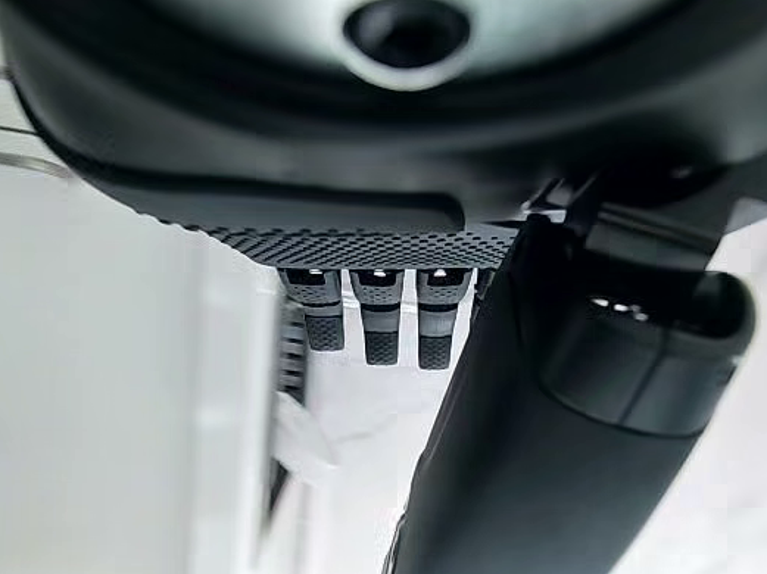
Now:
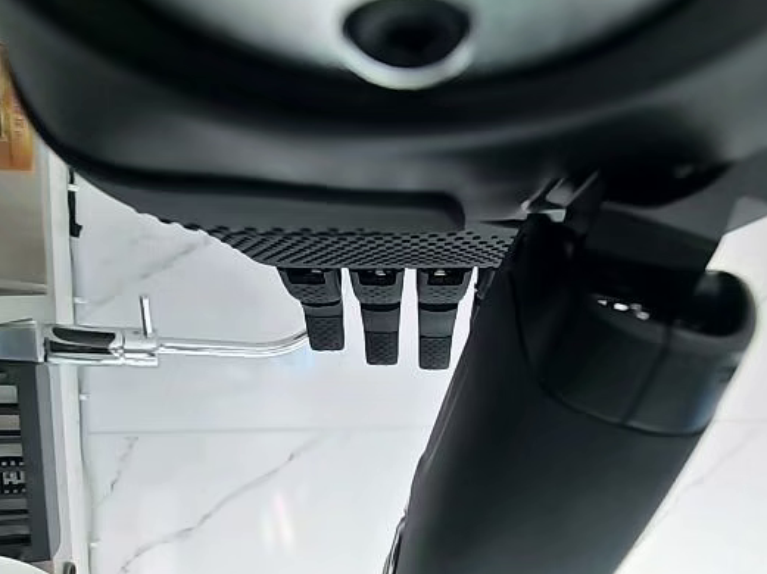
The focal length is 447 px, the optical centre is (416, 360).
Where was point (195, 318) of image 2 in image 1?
hidden
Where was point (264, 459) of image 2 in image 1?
[417, 386]
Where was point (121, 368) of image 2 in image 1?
hidden
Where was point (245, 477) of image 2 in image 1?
[402, 396]
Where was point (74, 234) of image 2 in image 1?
hidden
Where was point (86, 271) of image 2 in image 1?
hidden
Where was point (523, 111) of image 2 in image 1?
on the gripper
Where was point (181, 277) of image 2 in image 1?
hidden
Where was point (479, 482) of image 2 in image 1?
on the gripper
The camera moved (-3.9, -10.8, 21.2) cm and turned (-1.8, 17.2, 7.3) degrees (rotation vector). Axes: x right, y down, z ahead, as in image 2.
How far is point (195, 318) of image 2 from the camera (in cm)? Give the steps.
Same point in image 1: hidden, so can't triangulate
Depth: about 59.3 cm
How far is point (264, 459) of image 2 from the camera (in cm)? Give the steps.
Same point in image 1: (417, 386)
Lens distortion: small
Corrected for the turn = (417, 386) rotated by (1.8, -17.2, -7.3) degrees = (282, 381)
Parallax in y = 381 - 459 = -78 px
Pixels from centre = 381 - 360 = 21 px
Depth = (focal length * move down - pixels from centre * move ahead) / parallax = (447 * (-10.8) - 21 * 21.2) / (-78) = (-4827.6 - 445.2) / (-78) = -5272.8 / (-78) = 67.6 cm
